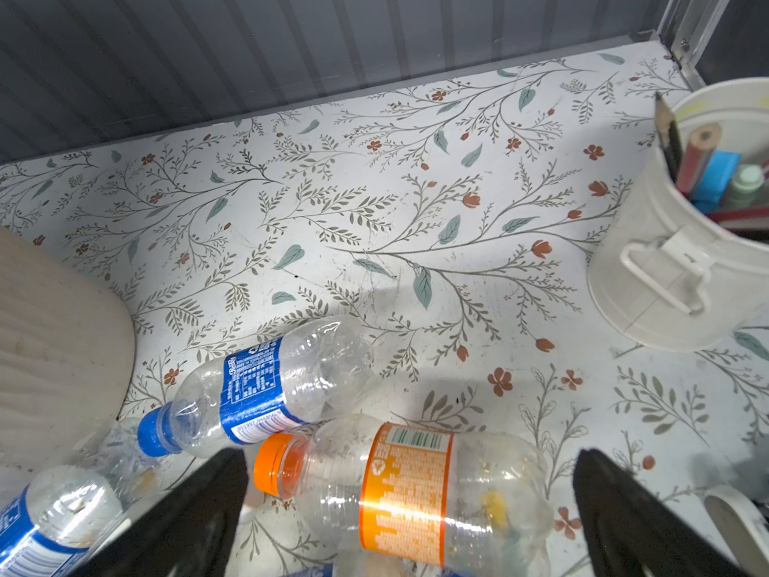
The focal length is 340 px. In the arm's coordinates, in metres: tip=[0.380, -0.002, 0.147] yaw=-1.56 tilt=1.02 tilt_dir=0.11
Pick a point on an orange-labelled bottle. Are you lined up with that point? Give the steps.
Orange-labelled bottle: at (405, 496)
Going straight down, the gripper lands at: (435, 478)
Error right in the picture ≈ -0.015 m
Error up in the picture ≈ -0.007 m
Picture right, in the arm's axes = (cos(yaw), sin(yaw)) = (cos(-1.56), sin(-1.56)) = (0.011, -1.000)
Picture up, in the arm's axes = (-sin(yaw), cos(yaw)) = (1.000, 0.011)
Move = error right · picture right + error up · picture up = -0.015 · (0.011, -1.000) + (-0.007) · (1.000, 0.011) = (-0.007, 0.015) m
Target = tip + move = (0.380, -0.002) + (-0.007, 0.015) = (0.373, 0.013) m
Distance to move = √((-0.007)² + 0.015²) = 0.017 m
Lined up (within 0.02 m)? 0.017 < 0.02, so yes
